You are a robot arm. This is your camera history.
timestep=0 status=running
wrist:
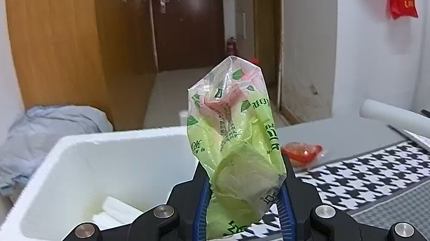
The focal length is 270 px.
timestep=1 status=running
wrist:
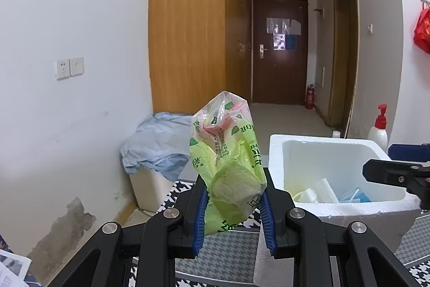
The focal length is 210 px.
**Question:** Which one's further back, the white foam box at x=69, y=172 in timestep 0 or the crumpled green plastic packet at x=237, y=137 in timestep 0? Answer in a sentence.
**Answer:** Between the white foam box at x=69, y=172 in timestep 0 and the crumpled green plastic packet at x=237, y=137 in timestep 0, the object deeper in the scene is the white foam box.

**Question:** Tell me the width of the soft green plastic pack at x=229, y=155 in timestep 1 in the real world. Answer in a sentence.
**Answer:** The soft green plastic pack at x=229, y=155 in timestep 1 measures 0.037 m across.

